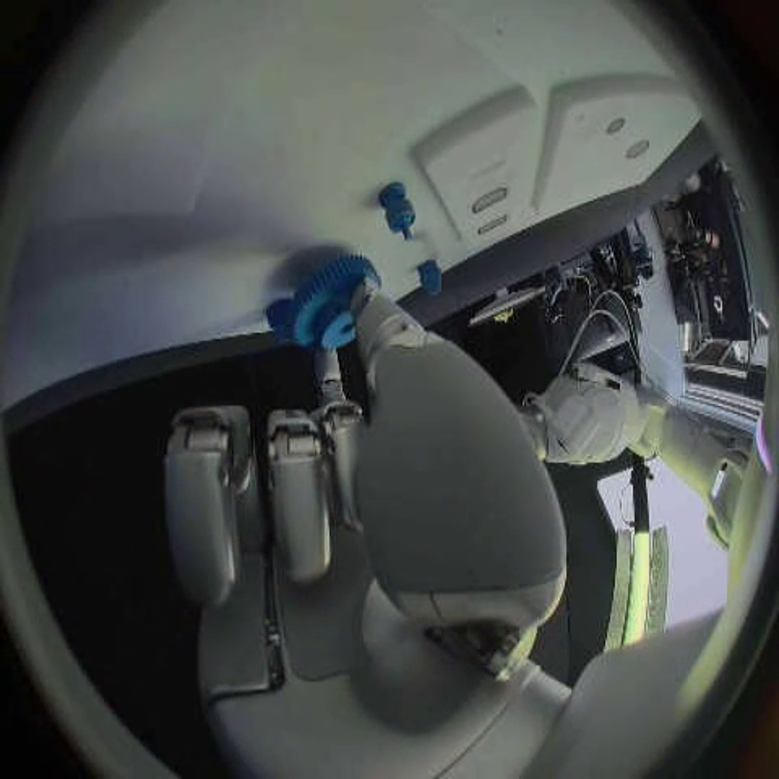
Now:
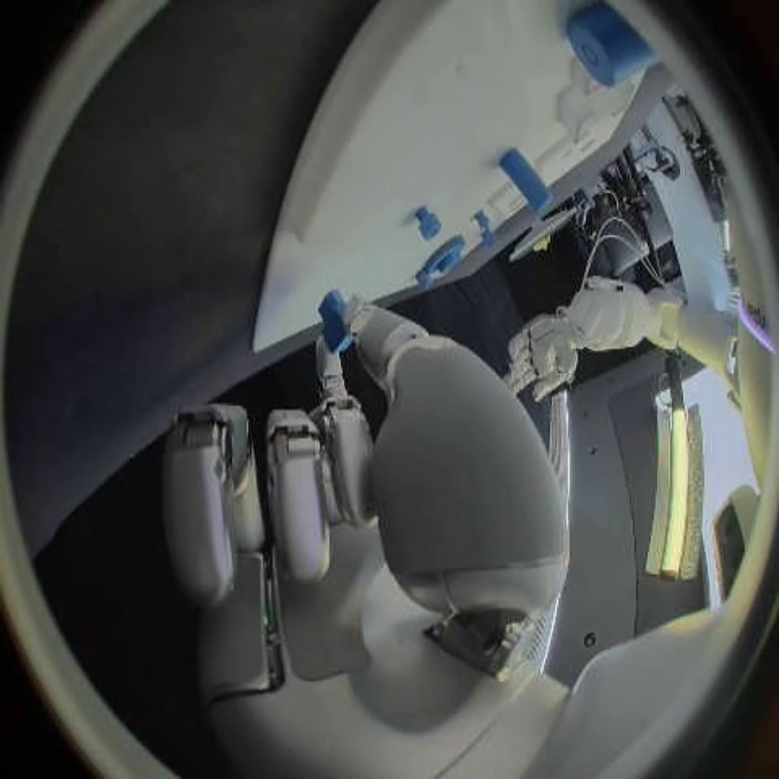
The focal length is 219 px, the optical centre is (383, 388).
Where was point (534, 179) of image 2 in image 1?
moved
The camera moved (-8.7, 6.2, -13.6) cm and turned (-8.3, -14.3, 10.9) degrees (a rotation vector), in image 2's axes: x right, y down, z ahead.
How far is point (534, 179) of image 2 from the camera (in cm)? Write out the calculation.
Match in image 1: it moved, so can't triangulate
Depth by eye ≈ 9.4 cm
